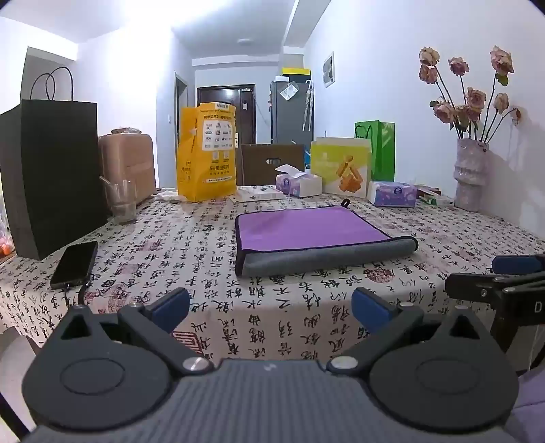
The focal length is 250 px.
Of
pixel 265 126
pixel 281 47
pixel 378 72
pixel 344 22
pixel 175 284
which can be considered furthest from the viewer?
pixel 265 126

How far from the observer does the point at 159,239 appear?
1.547 feet

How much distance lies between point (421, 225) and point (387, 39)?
1369 millimetres

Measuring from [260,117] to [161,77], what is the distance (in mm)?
2422

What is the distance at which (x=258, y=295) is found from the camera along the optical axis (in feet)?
0.975

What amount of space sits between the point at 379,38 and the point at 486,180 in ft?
4.146

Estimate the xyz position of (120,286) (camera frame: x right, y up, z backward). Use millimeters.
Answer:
(-208, -80, -300)

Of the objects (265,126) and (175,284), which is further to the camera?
(265,126)

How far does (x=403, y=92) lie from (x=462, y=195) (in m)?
0.809

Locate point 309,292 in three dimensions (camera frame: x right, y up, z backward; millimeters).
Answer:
(46, -79, -302)

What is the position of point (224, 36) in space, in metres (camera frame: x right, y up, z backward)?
(-0.749, 3.061, -3.199)

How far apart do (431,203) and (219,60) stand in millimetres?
4876

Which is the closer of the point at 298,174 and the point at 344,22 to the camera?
the point at 298,174

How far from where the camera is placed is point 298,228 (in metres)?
0.515

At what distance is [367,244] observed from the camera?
14.83 inches

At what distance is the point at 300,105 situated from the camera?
10.440ft

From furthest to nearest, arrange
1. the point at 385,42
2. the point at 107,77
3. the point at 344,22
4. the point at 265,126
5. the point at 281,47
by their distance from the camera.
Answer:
1. the point at 265,126
2. the point at 281,47
3. the point at 107,77
4. the point at 344,22
5. the point at 385,42

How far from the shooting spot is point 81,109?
1.391 ft

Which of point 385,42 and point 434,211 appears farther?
point 385,42

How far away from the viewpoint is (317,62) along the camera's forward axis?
2.694 meters

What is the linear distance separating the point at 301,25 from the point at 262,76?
1955 millimetres

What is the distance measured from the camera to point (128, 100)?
2.484 m

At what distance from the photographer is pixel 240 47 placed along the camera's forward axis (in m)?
3.683
